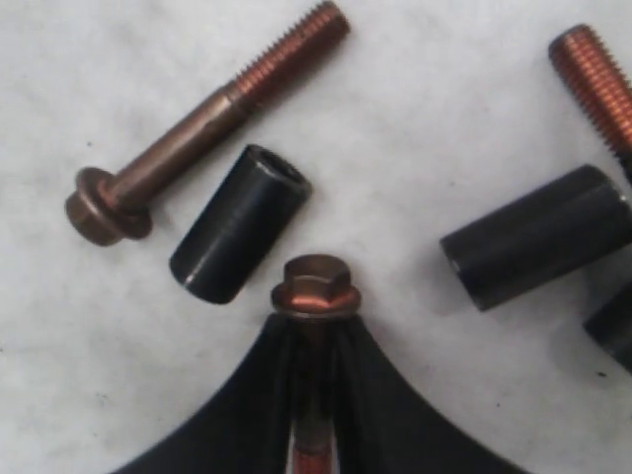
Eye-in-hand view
* **estimated 3D distance, pixel x=103, y=393 to pixel x=9, y=25:** 9.7 cm
* **pixel x=584, y=235 depth value:** 9.5 cm
* **camera range to pixel x=73, y=96:** 11.7 cm
* **pixel x=534, y=311 depth:** 11.4 cm
* **straight-line distance pixel x=73, y=96 to pixel x=584, y=235:** 11.7 cm
* **point-to-point distance pixel x=534, y=311–pixel x=333, y=426:** 5.4 cm
